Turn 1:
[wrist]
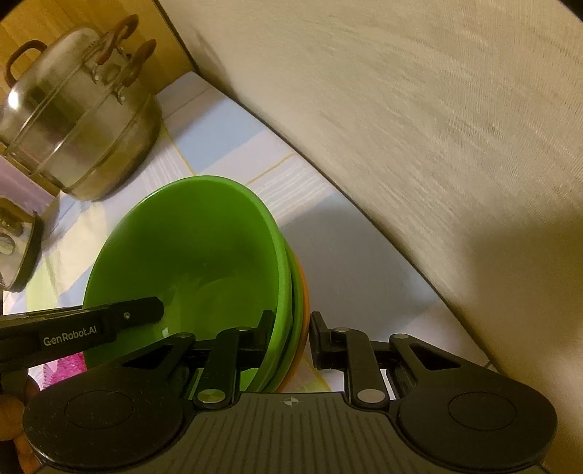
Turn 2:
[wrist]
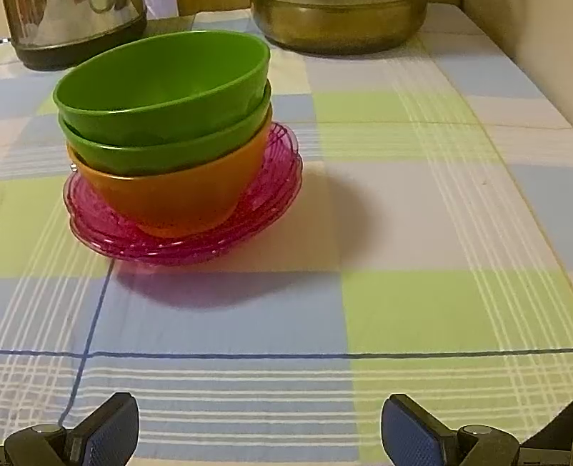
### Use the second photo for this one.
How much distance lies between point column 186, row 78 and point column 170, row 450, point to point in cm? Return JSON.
{"answer_cm": 27.4}

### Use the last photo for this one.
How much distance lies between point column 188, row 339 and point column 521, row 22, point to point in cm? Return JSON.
{"answer_cm": 61.2}

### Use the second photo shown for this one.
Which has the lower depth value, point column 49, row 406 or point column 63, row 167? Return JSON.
{"answer": "point column 49, row 406"}

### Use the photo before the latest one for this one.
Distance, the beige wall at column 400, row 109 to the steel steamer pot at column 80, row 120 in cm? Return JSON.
{"answer_cm": 39.5}

